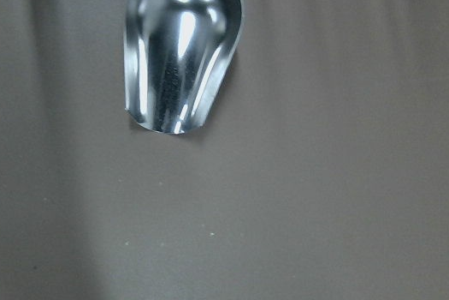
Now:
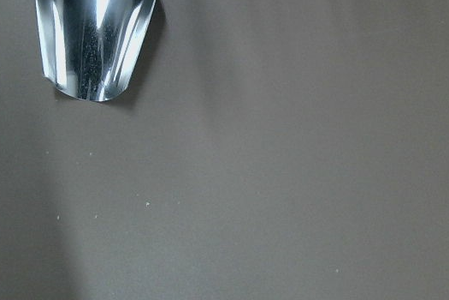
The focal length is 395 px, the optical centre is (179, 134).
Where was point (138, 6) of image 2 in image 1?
[219, 47]
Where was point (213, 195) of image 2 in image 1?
[274, 229]
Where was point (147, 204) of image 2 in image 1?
[211, 234]
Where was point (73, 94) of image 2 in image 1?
[150, 126]
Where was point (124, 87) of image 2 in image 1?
[200, 121]
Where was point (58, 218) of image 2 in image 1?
[126, 243]
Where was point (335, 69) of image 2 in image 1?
[395, 113]
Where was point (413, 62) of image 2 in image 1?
out of view
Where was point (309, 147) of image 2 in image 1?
[366, 187]
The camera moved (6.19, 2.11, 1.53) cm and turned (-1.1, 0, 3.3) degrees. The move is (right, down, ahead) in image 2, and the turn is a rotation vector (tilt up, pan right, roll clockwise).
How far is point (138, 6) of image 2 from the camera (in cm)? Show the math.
Same point in image 1: (219, 47)
Lens distortion: small
Corrected for the turn = (219, 47) rotated by (1.1, 0, -3.3) degrees = (214, 37)
Disparity in x = 214 - 138 = 76 px
Pixels from centre = 214 - 179 = 35 px
Depth = (focal length * move right - pixels from centre * move ahead) / disparity = (395 * 6.19 - 35 * 1.53) / 76 = (2445.05 - 53.55) / 76 = 2391.5 / 76 = 31.5 cm
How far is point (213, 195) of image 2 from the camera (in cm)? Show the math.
Same point in image 1: (274, 229)
Lens distortion: small
Corrected for the turn = (274, 229) rotated by (1.1, 0, -3.3) degrees = (279, 215)
Disparity in x = 279 - 213 = 66 px
Pixels from centre = 279 - 179 = 100 px
Depth = (focal length * move right - pixels from centre * move ahead) / disparity = (395 * 6.19 - 100 * 1.53) / 66 = (2445.05 - 153) / 66 = 2292.05 / 66 = 34.7 cm
